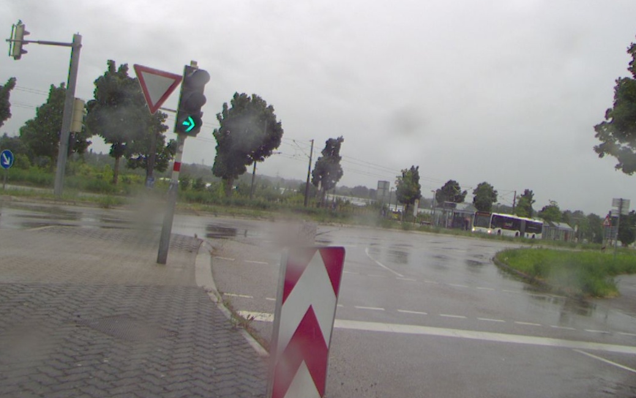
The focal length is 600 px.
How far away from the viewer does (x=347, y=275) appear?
12899 millimetres

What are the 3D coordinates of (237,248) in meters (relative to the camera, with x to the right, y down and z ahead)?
(-2.01, 1.20, 15.18)

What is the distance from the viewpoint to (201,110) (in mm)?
10305

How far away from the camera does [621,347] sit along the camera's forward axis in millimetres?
8879

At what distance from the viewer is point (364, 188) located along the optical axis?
2.77 metres

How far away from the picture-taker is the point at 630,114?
18.4 meters

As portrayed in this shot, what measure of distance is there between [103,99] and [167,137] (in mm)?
19567

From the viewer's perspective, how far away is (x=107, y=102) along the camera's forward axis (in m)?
43.0

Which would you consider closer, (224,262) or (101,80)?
(224,262)

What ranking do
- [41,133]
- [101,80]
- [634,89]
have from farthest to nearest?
[41,133] > [101,80] > [634,89]

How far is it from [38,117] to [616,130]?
51.1 metres

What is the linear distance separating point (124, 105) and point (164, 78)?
115 ft

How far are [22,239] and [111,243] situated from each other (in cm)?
169

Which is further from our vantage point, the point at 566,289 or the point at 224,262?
the point at 566,289

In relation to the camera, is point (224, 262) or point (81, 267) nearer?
point (81, 267)

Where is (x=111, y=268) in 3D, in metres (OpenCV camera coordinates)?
(-3.10, 1.01, 9.22)

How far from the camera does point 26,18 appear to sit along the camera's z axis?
340 inches

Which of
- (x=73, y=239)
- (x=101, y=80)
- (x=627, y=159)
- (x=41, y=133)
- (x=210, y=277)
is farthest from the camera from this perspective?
(x=41, y=133)

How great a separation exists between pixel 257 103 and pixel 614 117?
34246 millimetres

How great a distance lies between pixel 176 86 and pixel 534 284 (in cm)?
1189

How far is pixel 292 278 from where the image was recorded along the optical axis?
1118 centimetres

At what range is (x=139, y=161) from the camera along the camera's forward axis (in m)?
61.7

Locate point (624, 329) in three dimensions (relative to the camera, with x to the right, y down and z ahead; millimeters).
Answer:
(5638, 2309, 10913)
